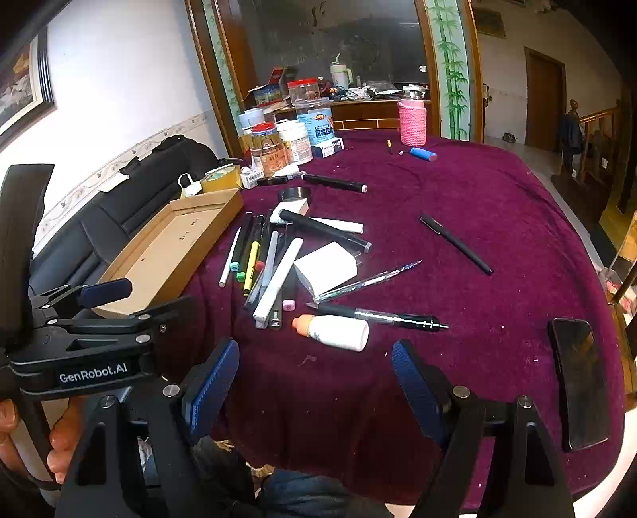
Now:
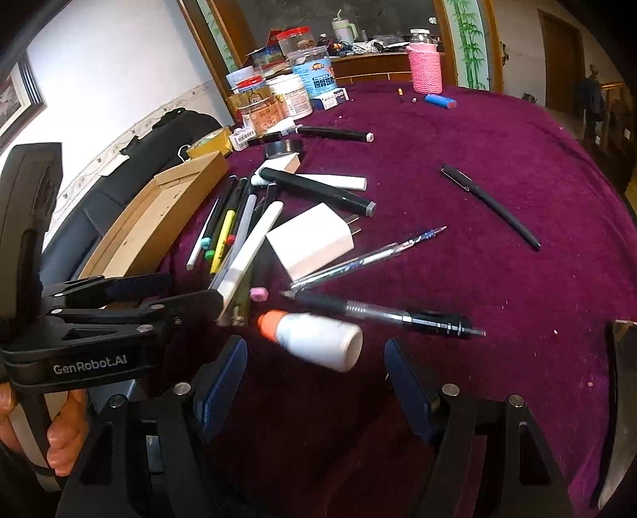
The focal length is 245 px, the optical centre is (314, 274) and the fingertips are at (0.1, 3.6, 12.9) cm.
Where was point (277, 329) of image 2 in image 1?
[309, 327]
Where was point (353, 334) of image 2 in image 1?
[364, 327]
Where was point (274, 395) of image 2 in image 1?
[306, 374]
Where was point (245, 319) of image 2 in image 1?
[280, 322]
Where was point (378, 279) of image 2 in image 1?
[375, 295]
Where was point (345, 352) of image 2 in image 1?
[360, 338]
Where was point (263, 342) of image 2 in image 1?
[297, 337]
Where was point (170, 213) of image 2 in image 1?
[199, 240]
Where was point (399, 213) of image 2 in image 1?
[388, 251]
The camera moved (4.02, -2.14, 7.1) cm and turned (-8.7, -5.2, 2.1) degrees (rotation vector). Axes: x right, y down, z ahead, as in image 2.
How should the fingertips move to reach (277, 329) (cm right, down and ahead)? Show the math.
Same point in image 1: (309, 327)
Lens distortion: small
Without the rotation = (309, 327) rotated by (8.7, 5.2, -2.1) degrees = (332, 289)
Disparity in x = 332 - 277 = 55 px
Pixels from centre = 332 - 314 = 18 px
Depth = (focal length * move right - pixels from centre * move ahead) / disparity = (245 * 4.02 - 18 * 7.1) / 55 = (984.9 - 127.8) / 55 = 857.1 / 55 = 15.6 cm
Right of the camera = (x - centre x) * depth / focal length = (277 - 314) * 15.6 / 245 = -2.4 cm
Down from the camera = (y - centre y) * depth / focal length = (329 - 274) * 15.6 / 245 = 3.5 cm
From the fingertips = (right, down, depth) - fingertips = (-2.4, 3.5, 15.6) - (0.1, 3.6, 12.9) = (-2.5, -0.1, 2.7) cm
Between the fingers? no
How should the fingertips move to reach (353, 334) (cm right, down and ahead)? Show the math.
Same point in image 1: (364, 327)
Lens distortion: small
Without the rotation = (364, 327) rotated by (8.7, 5.2, -2.1) degrees = (388, 288)
Disparity in y = 288 - 334 = -46 px
Pixels from centre = 288 - 274 = 14 px
Depth = (focal length * move down - pixels from centre * move ahead) / disparity = (245 * (-2.14) - 14 * 7.1) / (-46) = (-524.3 - 99.4) / (-46) = -623.7 / (-46) = 13.6 cm
Right of the camera = (x - centre x) * depth / focal length = (353 - 314) * 13.6 / 245 = 2.2 cm
Down from the camera = (y - centre y) * depth / focal length = (334 - 274) * 13.6 / 245 = 3.3 cm
From the fingertips = (right, down, depth) - fingertips = (2.2, 3.3, 13.6) - (0.1, 3.6, 12.9) = (2.1, -0.3, 0.7) cm
Between the fingers? maybe
